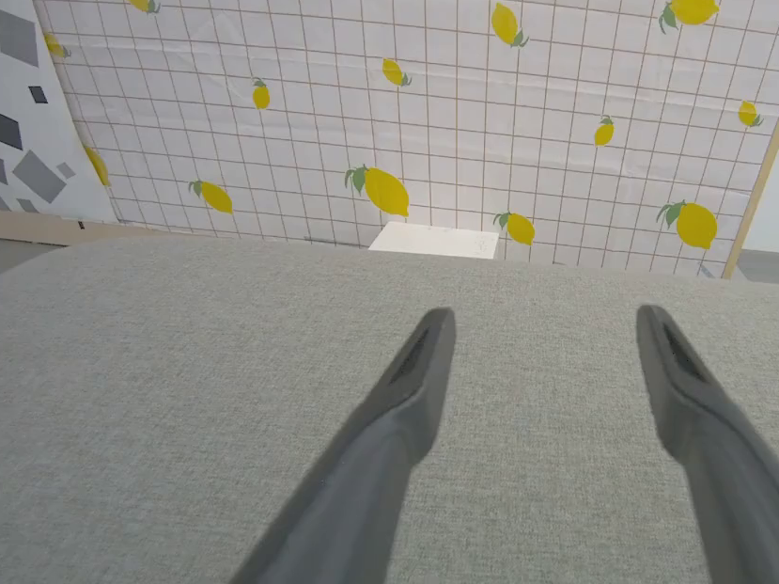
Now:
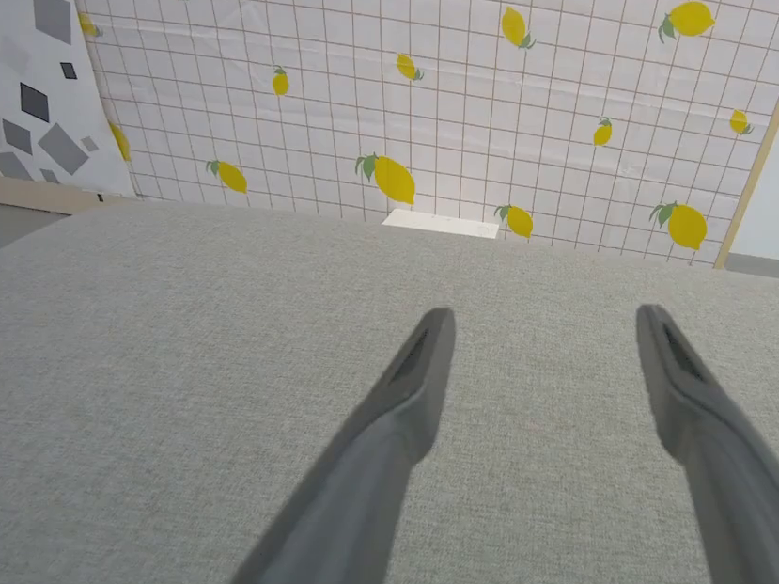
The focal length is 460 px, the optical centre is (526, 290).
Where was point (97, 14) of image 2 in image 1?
[63, 33]
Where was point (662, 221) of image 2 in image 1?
[670, 221]
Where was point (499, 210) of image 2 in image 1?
[498, 218]
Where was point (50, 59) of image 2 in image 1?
[17, 83]
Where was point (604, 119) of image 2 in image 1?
[605, 118]
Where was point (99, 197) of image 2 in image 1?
[80, 224]
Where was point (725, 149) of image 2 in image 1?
[734, 143]
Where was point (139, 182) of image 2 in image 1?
[120, 208]
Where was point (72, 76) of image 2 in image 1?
[42, 100]
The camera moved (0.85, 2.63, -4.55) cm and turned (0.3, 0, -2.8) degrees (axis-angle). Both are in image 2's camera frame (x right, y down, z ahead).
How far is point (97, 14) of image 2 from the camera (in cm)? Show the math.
Match in image 1: (63, 33)
Lens distortion: too large to triangulate
Estimated depth ≈ 79.0 cm
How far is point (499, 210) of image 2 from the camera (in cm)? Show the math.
Match in image 1: (498, 218)
Lens distortion: small
Corrected for the turn = (498, 218) rotated by (-0.3, 0, 2.8) degrees = (502, 219)
Parallax in y = 219 - 210 = 9 px, too small to triangulate
Estimated depth ≈ 94.7 cm
